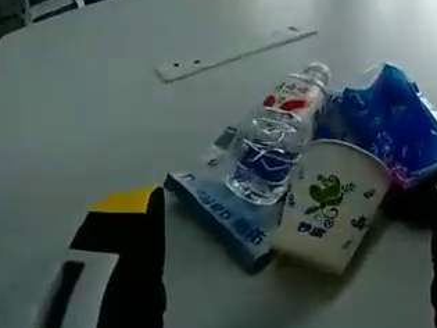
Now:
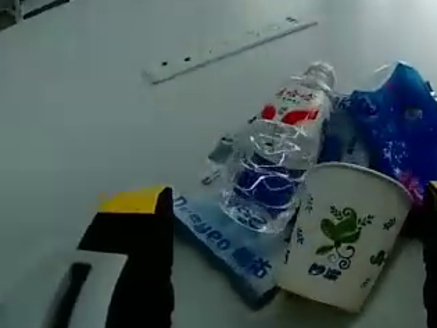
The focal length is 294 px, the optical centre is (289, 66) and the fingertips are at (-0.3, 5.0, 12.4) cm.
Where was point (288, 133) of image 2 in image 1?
[286, 118]
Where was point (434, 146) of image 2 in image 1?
[418, 137]
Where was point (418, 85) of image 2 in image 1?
[403, 84]
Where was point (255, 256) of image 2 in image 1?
[253, 226]
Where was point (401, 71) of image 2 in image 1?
[388, 71]
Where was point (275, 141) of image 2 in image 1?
[274, 123]
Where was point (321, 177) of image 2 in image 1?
[311, 153]
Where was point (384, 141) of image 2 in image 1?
[373, 132]
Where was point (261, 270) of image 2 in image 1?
[257, 238]
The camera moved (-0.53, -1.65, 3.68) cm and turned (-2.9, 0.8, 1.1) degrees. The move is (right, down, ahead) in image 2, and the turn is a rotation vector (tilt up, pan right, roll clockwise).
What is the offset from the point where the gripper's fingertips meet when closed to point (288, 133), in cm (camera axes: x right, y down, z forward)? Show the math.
Same point in image 1: (286, 118)
Lens distortion: small
With the camera's turn undone = (286, 118) rotated by (2.9, -0.8, -1.1) degrees = (283, 103)
Shift in y = 103 - 133 = -30 px
Pixels from centre = 103 - 66 = 37 px
Depth = (focal length * move down - pixels from centre * move ahead) / shift = (294 * (-1.65) - 37 * 3.68) / (-30) = (-485.1 - 136.16) / (-30) = -621.26 / (-30) = 20.7 cm
Right of the camera = (x - centre x) * depth / focal length = (288 - 289) * 20.7 / 294 = -0.1 cm
Down from the camera = (y - centre y) * depth / focal length = (133 - 66) * 20.7 / 294 = 4.7 cm
From the fingertips = (right, down, depth) - fingertips = (-0.1, 4.7, 20.7) - (-0.3, 5.0, 12.4) = (0.2, -0.3, 8.3) cm
Is that point where the fingertips would close? no
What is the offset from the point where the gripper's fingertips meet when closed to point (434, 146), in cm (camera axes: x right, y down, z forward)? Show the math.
Same point in image 1: (418, 137)
Lens distortion: too large to triangulate
Depth ≈ 21.7 cm
Right of the camera ≈ 12.1 cm
Down from the camera ≈ 6.6 cm
From the fingertips = (right, down, depth) - fingertips = (12.1, 6.6, 21.7) - (-0.3, 5.0, 12.4) = (12.4, 1.6, 9.3) cm
Is that point where the fingertips would close? no
